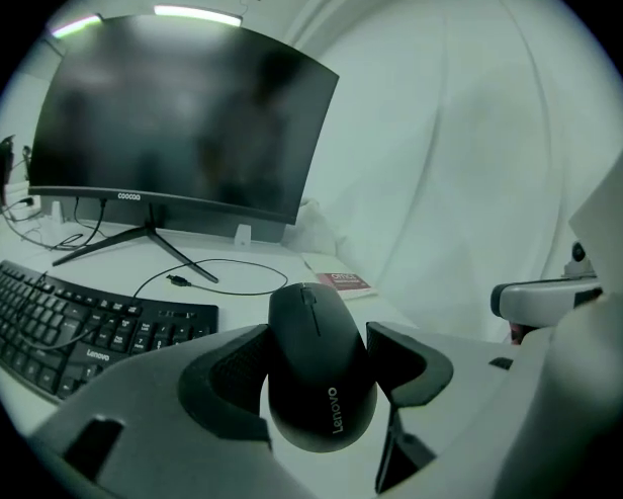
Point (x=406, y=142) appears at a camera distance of 13.8 in.
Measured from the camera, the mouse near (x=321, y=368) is 3.0 in away.
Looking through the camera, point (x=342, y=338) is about 3.7 in away.
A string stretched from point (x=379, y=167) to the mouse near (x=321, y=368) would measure 20.9 in.
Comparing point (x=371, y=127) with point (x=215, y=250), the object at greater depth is point (x=371, y=127).
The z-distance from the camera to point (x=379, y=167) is 16.9 in.
